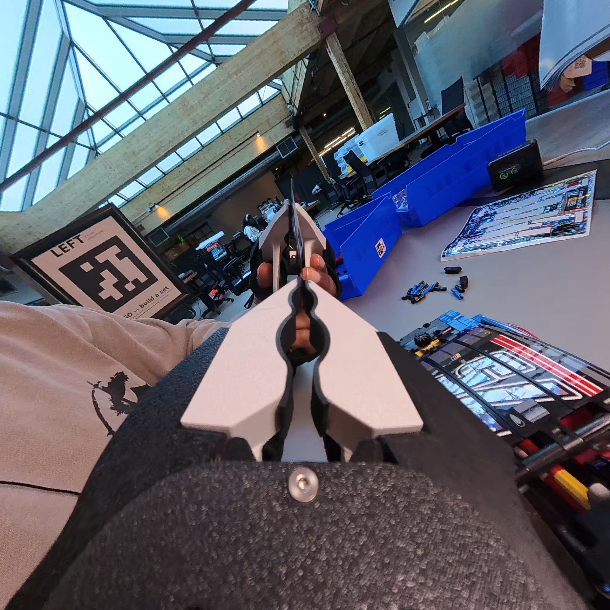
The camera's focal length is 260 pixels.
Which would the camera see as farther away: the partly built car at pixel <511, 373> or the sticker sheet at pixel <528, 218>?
It's the sticker sheet.
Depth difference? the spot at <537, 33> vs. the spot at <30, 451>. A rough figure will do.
It's 306 cm farther away.
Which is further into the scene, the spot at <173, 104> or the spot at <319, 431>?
The farther one is the spot at <173, 104>.
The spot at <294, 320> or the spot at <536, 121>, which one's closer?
The closer one is the spot at <294, 320>.
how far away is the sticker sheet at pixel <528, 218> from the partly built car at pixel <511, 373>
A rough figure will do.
Somewhere around 36 cm.
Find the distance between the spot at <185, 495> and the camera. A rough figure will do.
5 cm from the camera.
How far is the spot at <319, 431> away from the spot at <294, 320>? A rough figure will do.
approx 4 cm
